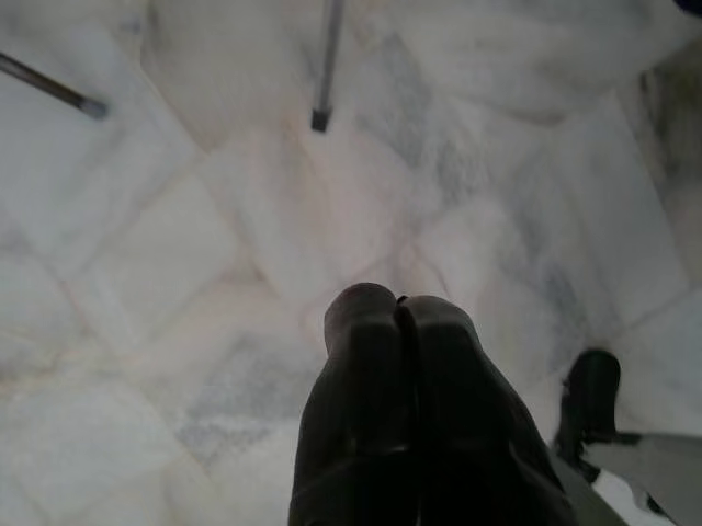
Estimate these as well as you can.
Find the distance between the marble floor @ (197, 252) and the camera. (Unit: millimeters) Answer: Around 667 mm
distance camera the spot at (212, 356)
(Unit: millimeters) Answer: Around 671 mm
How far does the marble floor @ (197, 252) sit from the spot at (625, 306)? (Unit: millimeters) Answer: Around 645 mm
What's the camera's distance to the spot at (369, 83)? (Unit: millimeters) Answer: Around 662 mm
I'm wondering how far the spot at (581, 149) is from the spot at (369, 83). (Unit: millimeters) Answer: Around 332 mm
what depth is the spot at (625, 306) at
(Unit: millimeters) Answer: Around 665 mm
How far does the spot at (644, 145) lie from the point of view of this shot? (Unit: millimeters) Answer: Around 664 mm
